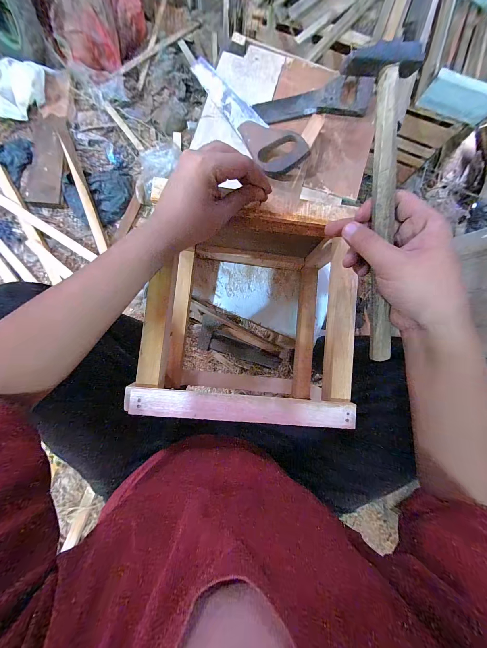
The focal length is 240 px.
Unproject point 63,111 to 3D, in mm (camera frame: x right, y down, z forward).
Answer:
(-696, -821, 921)

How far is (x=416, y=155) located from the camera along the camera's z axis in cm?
81.6

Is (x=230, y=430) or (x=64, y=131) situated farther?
(x=64, y=131)

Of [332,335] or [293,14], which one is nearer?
[332,335]

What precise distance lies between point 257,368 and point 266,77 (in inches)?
30.03

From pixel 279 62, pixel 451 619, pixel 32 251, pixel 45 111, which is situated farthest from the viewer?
pixel 45 111

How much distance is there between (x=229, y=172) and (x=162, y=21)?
4.357ft

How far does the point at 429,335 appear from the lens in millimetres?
218

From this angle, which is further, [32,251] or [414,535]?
[32,251]

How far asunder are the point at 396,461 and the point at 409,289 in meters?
0.232

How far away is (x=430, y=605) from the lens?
234mm

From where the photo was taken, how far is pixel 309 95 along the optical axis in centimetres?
55.3

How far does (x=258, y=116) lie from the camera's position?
535 mm

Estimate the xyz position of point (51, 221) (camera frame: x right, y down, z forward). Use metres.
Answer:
(-0.676, -0.360, 0.842)

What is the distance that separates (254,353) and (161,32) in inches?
53.31

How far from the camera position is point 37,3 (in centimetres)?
90.3

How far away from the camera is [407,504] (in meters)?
0.284

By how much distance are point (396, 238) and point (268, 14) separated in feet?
2.533

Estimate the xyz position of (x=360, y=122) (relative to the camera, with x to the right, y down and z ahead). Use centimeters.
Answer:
(27.7, -48.0, 56.7)

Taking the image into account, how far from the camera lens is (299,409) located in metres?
0.298

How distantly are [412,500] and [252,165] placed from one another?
1.386 feet

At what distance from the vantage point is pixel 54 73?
0.930 m

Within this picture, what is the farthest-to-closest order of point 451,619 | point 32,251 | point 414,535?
point 32,251
point 414,535
point 451,619
